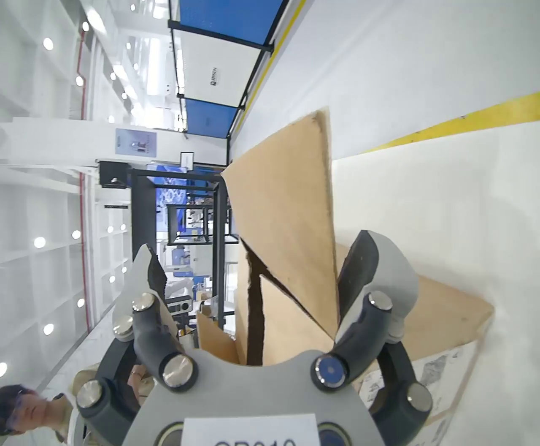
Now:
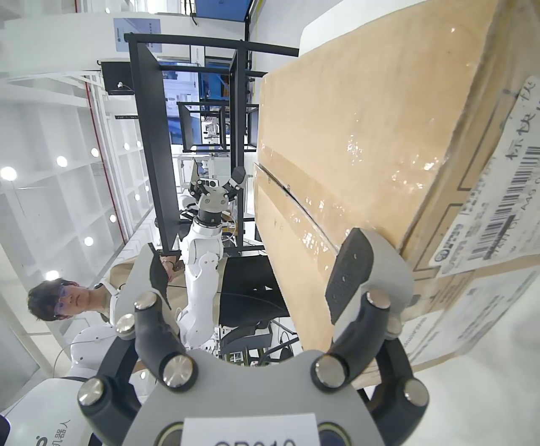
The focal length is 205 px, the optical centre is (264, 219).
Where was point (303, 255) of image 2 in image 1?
hidden
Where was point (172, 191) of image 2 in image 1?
hidden
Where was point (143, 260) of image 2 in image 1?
on the gripper
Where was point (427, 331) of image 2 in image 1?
out of view
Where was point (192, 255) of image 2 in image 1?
hidden
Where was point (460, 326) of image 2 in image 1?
out of view
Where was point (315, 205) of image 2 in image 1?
hidden
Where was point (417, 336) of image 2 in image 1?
out of view
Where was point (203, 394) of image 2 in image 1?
on the gripper
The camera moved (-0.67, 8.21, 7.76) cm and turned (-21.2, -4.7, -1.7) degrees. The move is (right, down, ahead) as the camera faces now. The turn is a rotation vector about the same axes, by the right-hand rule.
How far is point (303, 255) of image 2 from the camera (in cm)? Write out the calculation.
Match in image 1: hidden, so can't triangulate
Depth ~ 19.1 cm
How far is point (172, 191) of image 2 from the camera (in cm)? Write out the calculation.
Match in image 1: hidden, so can't triangulate
Depth ~ 90.5 cm
